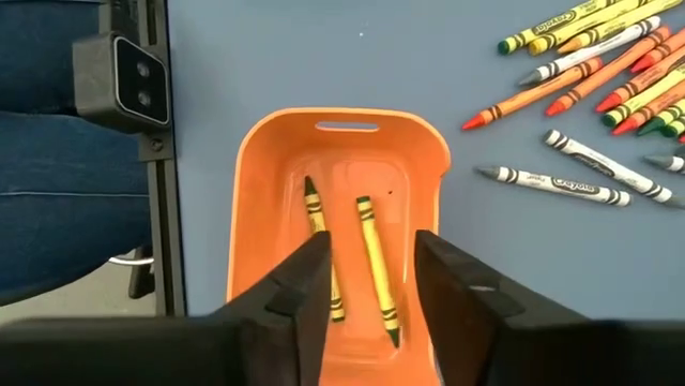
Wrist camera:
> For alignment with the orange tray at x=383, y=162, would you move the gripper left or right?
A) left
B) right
B)
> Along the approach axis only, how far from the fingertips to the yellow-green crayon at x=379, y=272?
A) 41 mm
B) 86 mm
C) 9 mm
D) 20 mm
B)
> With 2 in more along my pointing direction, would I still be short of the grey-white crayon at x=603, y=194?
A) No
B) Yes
B)
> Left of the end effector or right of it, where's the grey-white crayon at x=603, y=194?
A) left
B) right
B)
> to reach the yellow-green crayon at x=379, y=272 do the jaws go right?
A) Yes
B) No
A)
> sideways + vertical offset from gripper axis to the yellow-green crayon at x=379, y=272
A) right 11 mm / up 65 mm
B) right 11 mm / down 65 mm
B)
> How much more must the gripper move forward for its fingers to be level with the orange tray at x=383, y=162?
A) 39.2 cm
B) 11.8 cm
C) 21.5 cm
B)
